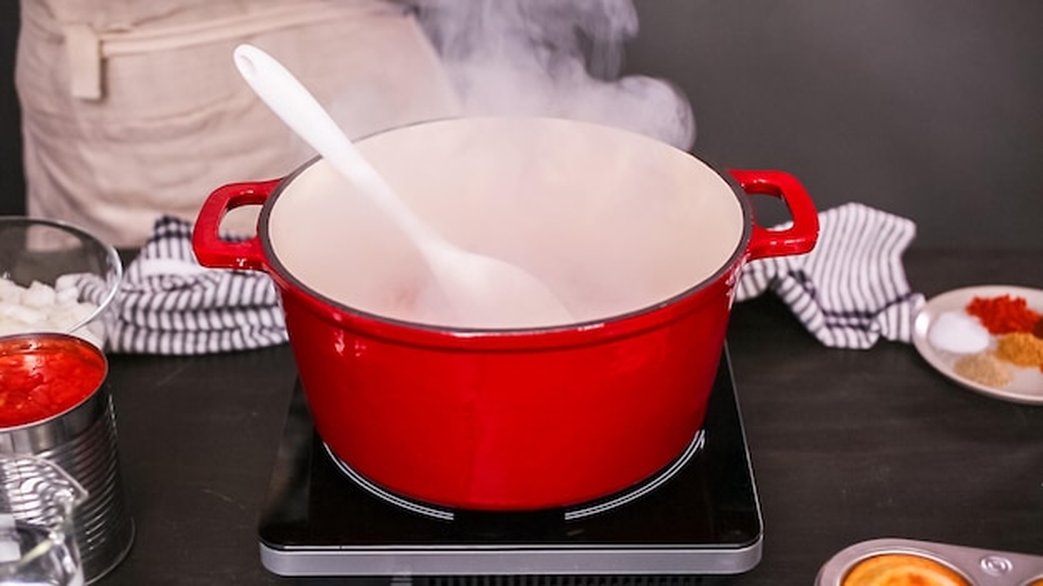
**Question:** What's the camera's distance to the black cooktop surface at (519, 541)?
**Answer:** Roughly 92.8 cm from the viewpoint.

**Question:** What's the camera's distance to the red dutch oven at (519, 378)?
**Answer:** Roughly 87.3 cm from the viewpoint.

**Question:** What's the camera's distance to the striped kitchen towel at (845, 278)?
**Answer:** Roughly 119.6 cm from the viewpoint.

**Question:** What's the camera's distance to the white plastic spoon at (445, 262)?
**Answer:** Roughly 100.2 cm from the viewpoint.

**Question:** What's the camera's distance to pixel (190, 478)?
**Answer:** Roughly 103.1 cm from the viewpoint.

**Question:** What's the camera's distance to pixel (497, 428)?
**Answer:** Roughly 89.4 cm from the viewpoint.

